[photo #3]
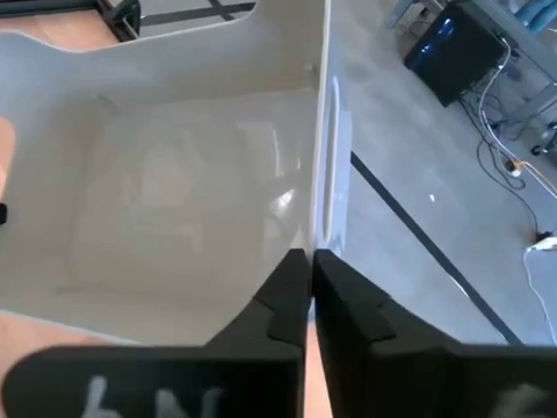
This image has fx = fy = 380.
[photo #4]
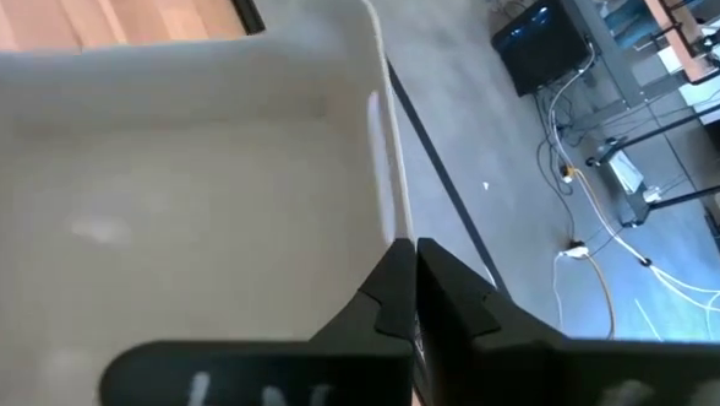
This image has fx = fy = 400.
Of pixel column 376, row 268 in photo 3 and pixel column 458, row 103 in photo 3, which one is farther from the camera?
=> pixel column 458, row 103 in photo 3
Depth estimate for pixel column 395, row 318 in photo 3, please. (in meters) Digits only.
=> 0.07
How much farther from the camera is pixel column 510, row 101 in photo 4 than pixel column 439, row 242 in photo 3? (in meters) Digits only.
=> 0.49
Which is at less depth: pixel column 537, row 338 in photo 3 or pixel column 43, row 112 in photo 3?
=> pixel column 43, row 112 in photo 3
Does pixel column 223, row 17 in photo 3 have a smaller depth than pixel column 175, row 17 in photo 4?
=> nope
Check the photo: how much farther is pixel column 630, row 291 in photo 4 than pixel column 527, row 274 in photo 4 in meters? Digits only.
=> 0.35
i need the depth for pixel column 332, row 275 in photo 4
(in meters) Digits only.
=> 0.19
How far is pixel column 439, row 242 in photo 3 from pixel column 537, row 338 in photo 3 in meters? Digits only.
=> 0.53
